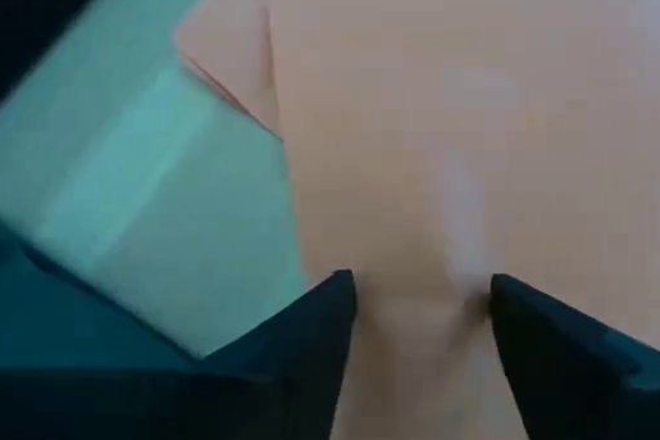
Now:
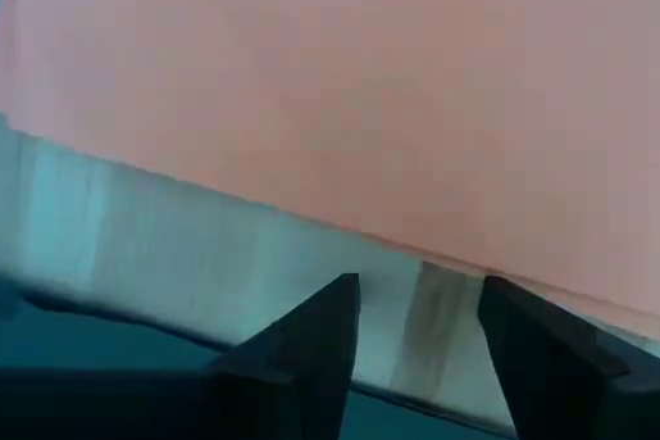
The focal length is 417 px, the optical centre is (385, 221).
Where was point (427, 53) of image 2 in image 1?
[476, 125]
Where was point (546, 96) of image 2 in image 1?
[569, 190]
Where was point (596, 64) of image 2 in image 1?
[614, 176]
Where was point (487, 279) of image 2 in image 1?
on the gripper
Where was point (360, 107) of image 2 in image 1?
[406, 151]
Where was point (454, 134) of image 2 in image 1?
[483, 198]
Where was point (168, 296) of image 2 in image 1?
[153, 273]
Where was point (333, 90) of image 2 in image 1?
[387, 130]
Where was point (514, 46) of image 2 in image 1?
[549, 142]
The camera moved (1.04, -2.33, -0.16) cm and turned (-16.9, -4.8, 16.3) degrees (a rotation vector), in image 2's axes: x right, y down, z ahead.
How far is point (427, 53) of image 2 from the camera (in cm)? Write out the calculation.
Match in image 1: (476, 125)
Lens distortion: small
Corrected for the turn = (476, 125) rotated by (16.9, 4.8, -16.3) degrees = (473, -53)
Disparity in y = -53 - 53 = -106 px
Pixels from centre = -53 - 221 = -274 px
Depth = (focal length * move down - pixels from centre * move ahead) / disparity = (417 * (-2.33) - (-274) * (-0.16)) / (-106) = (-971.61 - 43.84) / (-106) = -1015.45 / (-106) = 9.6 cm
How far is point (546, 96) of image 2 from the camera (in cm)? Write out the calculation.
Match in image 1: (569, 190)
Lens distortion: small
Corrected for the turn = (569, 190) rotated by (16.9, 4.8, -16.3) degrees = (594, -8)
Disparity in y = -8 - 96 = -104 px
Pixels from centre = -8 - 221 = -229 px
Depth = (focal length * move down - pixels from centre * move ahead) / disparity = (417 * (-2.33) - (-229) * (-0.16)) / (-104) = (-971.61 - 36.64) / (-104) = -1008.25 / (-104) = 9.7 cm
